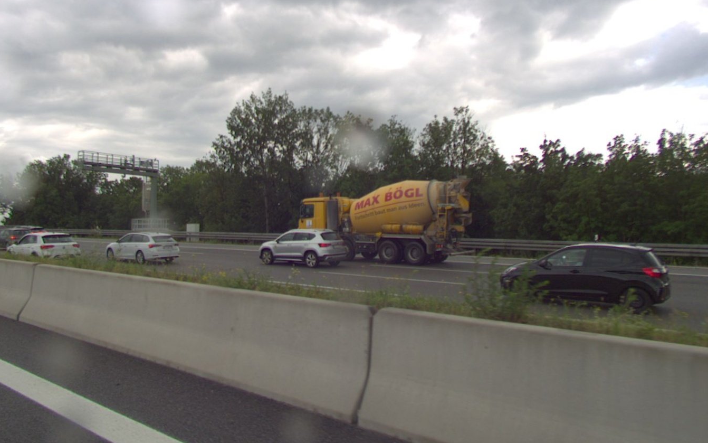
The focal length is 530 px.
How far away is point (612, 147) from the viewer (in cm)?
5646

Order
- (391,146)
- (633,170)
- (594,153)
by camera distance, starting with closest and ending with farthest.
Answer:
(633,170), (594,153), (391,146)

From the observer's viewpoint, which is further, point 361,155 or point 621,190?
point 361,155

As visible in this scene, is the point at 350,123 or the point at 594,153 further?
the point at 350,123

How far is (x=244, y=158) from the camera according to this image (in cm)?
6723

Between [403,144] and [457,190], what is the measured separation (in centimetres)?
4451

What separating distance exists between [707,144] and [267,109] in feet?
159

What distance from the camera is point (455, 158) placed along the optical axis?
76.0m

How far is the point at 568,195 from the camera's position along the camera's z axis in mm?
56017

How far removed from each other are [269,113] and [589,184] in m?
37.5

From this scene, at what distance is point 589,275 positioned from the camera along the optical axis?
42.2ft

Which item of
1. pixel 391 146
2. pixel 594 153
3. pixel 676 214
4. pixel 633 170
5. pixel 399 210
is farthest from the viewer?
pixel 391 146

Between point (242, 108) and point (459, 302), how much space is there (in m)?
63.0

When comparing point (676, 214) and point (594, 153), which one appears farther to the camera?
point (594, 153)

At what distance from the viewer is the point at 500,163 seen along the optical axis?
79215 millimetres

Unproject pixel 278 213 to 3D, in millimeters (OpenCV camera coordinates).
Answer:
(-10743, -1184, 73555)

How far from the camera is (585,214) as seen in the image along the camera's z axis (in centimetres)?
5466

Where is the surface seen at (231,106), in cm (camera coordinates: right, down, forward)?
(-1604, -1456, 6734)

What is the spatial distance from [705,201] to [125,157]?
52.5 m

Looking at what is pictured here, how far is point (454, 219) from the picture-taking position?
23348 millimetres

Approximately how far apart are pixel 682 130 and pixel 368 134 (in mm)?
32408

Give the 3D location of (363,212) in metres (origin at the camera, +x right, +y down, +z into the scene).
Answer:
(0.39, -0.43, 25.56)

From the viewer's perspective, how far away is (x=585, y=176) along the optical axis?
54.2 metres
